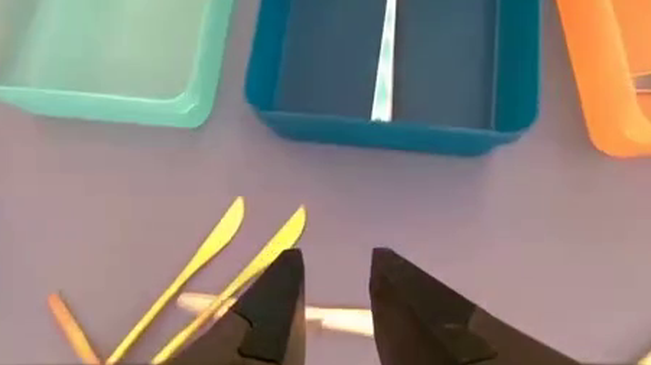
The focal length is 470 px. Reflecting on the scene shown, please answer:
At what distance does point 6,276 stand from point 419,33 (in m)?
0.38

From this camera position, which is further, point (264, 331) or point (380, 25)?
point (380, 25)

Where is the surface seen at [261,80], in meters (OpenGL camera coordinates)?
(-0.047, 0.075, -0.347)

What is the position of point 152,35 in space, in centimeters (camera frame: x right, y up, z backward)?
(-15.1, 12.8, -40.2)

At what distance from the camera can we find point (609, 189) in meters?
0.35

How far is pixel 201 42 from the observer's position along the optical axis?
1.080ft

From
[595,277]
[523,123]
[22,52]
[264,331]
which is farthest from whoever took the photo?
[22,52]

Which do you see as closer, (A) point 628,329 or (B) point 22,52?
(A) point 628,329

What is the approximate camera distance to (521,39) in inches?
13.26

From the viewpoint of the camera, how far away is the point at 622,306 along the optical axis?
32.5cm

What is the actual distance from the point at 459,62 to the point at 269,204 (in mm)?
186

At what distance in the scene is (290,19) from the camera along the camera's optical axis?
1.314 ft

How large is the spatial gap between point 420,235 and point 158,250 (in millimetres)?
198

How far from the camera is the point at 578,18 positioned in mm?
360

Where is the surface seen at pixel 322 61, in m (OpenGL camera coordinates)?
(-0.003, 0.098, -0.389)

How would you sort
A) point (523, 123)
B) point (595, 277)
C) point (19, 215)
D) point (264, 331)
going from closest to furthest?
1. point (264, 331)
2. point (523, 123)
3. point (595, 277)
4. point (19, 215)

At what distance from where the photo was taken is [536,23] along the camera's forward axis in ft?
1.04

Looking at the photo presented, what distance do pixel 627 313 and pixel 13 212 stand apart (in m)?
0.46

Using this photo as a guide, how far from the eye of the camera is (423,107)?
1.222ft

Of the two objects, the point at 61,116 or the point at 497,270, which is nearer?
the point at 497,270

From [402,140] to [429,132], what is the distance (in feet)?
0.10

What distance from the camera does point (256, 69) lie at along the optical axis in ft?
1.08

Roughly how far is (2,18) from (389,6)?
315 millimetres
